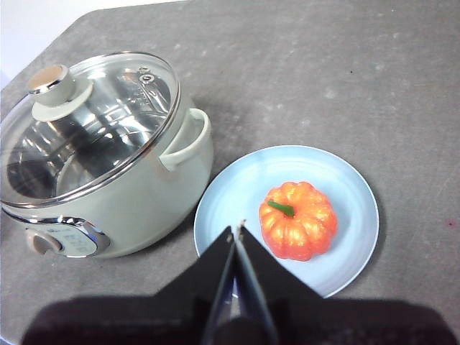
the pumpkin real width - 0.074 meters
steamer position in the image - [136, 194]
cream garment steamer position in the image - not in this picture
plate pixel - [352, 208]
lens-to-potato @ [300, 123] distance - not visible
